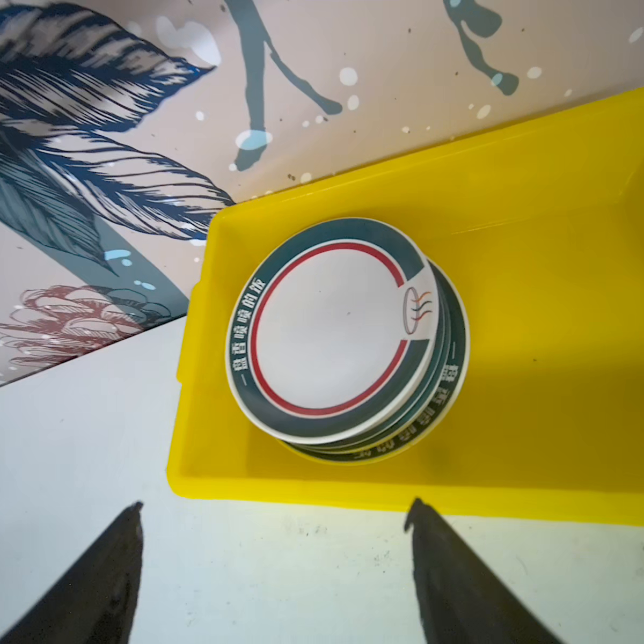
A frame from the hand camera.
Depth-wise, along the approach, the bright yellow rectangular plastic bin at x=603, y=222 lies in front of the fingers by twenty-four centimetres.
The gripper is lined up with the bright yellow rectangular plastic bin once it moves twenty-seven centimetres to the right and two centimetres up.
